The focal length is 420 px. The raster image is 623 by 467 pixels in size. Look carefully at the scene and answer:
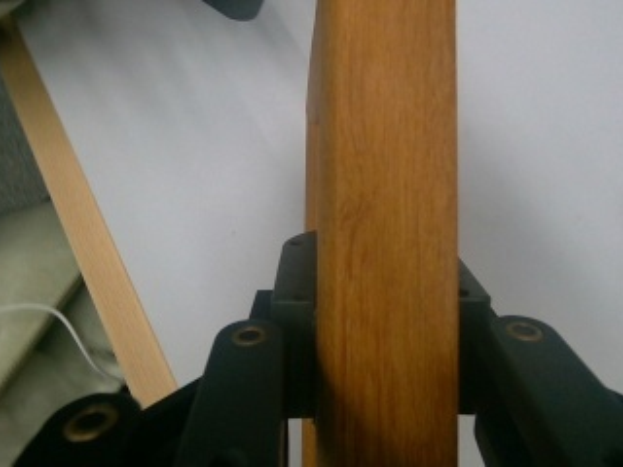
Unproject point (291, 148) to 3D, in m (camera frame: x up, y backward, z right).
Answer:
(0.045, -0.225, -0.011)

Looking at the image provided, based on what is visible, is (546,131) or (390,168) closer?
(390,168)

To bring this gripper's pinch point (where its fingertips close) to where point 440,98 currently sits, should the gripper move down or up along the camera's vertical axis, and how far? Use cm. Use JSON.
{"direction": "up", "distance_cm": 3.1}

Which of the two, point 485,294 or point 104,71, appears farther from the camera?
point 104,71

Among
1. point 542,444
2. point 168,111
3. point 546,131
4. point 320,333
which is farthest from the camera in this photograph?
point 168,111

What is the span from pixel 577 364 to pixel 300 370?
4.5cm

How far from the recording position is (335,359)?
68mm

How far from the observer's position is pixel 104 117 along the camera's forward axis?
243 mm

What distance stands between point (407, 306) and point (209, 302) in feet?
0.537

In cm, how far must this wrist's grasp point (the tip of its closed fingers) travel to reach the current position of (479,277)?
11.4

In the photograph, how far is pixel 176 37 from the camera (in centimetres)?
24.5

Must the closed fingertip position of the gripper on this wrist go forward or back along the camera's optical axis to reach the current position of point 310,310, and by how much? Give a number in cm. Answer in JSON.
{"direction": "back", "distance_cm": 3.3}

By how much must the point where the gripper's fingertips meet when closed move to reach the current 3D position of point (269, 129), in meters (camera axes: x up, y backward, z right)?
(0.065, -0.117, -0.035)

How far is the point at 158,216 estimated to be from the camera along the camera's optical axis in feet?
0.745

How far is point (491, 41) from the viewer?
0.222m

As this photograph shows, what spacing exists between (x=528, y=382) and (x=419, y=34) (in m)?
0.057

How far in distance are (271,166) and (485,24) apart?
5.47 inches

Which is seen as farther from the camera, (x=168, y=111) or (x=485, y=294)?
(x=168, y=111)

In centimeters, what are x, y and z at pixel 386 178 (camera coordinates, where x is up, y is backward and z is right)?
(0.9, -6.8, 1.2)

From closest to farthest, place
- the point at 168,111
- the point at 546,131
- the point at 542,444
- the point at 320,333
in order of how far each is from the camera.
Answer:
the point at 542,444, the point at 320,333, the point at 546,131, the point at 168,111

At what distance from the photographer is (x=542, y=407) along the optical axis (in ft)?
0.177

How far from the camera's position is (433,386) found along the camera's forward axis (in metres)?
0.068

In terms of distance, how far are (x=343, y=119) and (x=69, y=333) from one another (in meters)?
0.283

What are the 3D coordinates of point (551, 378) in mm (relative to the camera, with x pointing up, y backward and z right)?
(-21, -60, 35)

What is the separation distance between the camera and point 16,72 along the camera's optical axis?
0.269 meters

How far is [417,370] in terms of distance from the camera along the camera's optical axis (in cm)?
6.8
